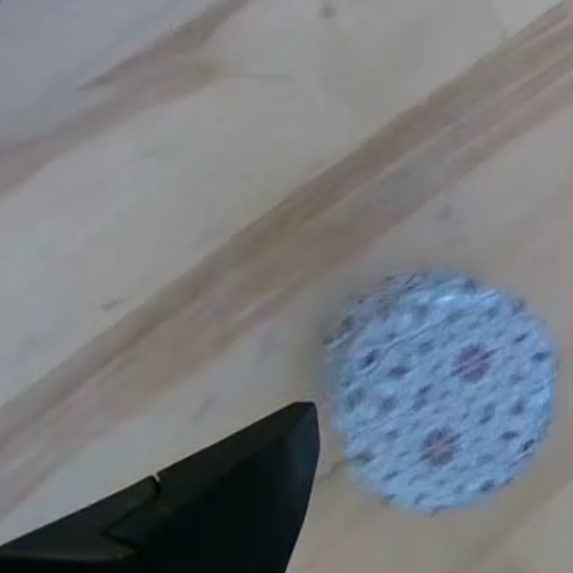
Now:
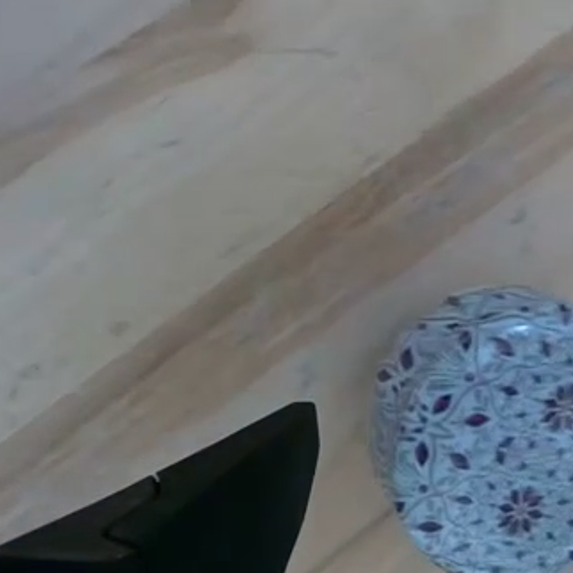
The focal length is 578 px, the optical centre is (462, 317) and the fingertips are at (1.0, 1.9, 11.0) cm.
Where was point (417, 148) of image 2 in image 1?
[358, 155]
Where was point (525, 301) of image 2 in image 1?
[442, 276]
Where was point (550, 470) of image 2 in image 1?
[464, 413]
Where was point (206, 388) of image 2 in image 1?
[183, 354]
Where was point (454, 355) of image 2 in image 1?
[380, 319]
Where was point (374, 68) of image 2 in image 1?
[319, 90]
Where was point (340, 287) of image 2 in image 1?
[296, 269]
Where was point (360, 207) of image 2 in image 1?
[310, 204]
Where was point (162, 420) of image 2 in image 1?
[147, 383]
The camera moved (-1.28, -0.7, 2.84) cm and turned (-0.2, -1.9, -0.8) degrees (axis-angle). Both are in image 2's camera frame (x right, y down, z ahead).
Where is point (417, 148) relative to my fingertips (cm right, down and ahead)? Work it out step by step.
Match in image 1: (358, 155)
Lens distortion: small
Without the rotation = (358, 155) rotated by (0.2, 1.9, 0.8) degrees = (380, 152)
Disparity in x = 380 - 417 = -37 px
Pixels from centre = 380 - 462 = -82 px
Depth = (focal length * move right - pixels from centre * move ahead) / disparity = (578 * (-1.28) - (-82) * 2.84) / (-37) = (-739.84 - (-232.88)) / (-37) = -506.96 / (-37) = 13.7 cm
Right of the camera = (x - centre x) * depth / focal length = (417 - 462) * 13.7 / 578 = -1.1 cm
Down from the camera = (y - centre y) * depth / focal length = (148 - 317) * 13.7 / 578 = -4.0 cm
Offset = (right, down, depth) - fingertips = (-1.1, -4.0, 13.7) - (1.0, 1.9, 11.0) = (-2.1, -5.9, 2.7) cm
Between the fingers? no
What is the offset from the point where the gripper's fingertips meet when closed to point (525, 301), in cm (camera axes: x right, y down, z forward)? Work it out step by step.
Match in image 1: (442, 276)
Lens distortion: small
Without the rotation = (442, 276) rotated by (0.2, 1.9, 0.8) degrees = (462, 274)
Disparity in x = 462 - 525 = -63 px
Pixels from centre = 462 - 462 = 0 px
Depth = (focal length * move right - pixels from centre * move ahead) / disparity = (578 * (-1.28) - 0 * 2.84) / (-63) = (-739.84 - 0) / (-63) = -739.84 / (-63) = 11.7 cm
Right of the camera = (x - centre x) * depth / focal length = (525 - 462) * 11.7 / 578 = 1.3 cm
Down from the camera = (y - centre y) * depth / focal length = (301 - 317) * 11.7 / 578 = -0.3 cm
Offset = (right, down, depth) - fingertips = (1.3, -0.3, 11.7) - (1.0, 1.9, 11.0) = (0.3, -2.2, 0.7) cm
Between the fingers? no
